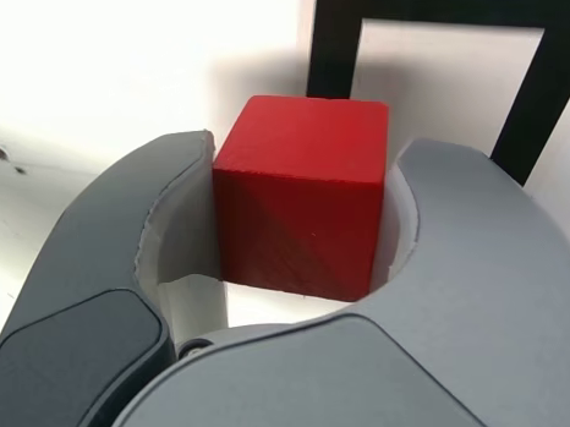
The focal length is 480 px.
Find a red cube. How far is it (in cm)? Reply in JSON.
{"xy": [319, 211], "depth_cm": 10.6}
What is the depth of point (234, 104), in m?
0.211
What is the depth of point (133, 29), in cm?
19.9
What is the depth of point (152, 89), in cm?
21.6
